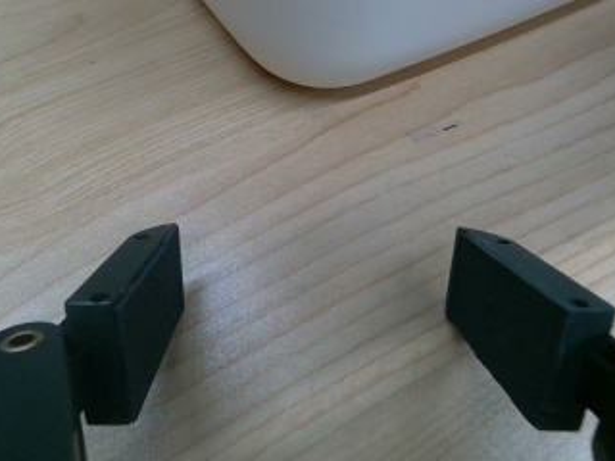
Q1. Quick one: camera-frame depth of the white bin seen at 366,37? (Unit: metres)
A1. 0.119

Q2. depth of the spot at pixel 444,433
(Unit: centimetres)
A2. 9.5

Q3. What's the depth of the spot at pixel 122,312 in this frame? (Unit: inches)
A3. 2.5

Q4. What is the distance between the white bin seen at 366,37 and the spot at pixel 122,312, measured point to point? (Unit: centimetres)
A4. 9.9

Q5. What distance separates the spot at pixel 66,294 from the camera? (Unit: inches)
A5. 4.0

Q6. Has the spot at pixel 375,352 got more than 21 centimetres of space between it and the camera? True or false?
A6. False

